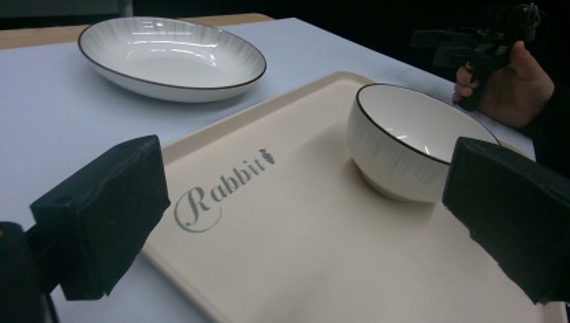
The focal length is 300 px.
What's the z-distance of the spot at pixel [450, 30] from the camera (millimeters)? It's roughly 445mm from the lens.
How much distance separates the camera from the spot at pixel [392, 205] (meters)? Estimated at 0.237m.
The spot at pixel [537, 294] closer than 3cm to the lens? No
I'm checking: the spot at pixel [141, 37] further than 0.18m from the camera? Yes
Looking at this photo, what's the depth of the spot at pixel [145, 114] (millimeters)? Close to 256mm.
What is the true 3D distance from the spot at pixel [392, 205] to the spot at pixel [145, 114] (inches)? Around 8.7in.
